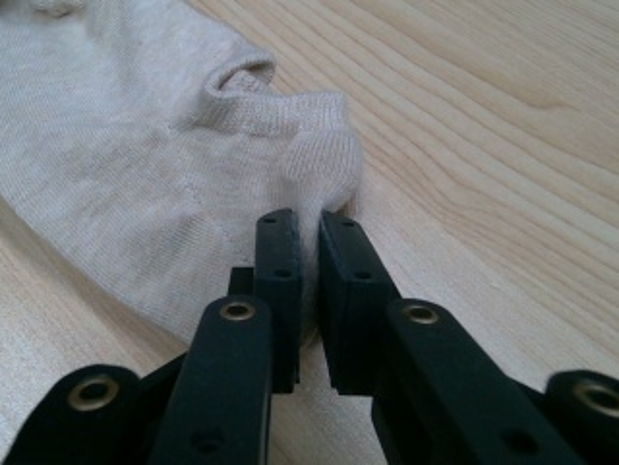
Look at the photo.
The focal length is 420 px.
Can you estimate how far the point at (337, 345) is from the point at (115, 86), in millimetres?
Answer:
That's roughly 107 millimetres.
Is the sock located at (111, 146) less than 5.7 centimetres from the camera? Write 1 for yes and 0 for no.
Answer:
0
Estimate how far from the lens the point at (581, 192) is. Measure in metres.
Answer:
About 0.150 metres.
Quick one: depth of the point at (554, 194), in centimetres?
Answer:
14.8 centimetres.
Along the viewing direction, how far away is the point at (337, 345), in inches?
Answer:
3.0 inches, roughly.
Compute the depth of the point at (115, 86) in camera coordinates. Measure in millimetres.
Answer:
Around 128 millimetres.
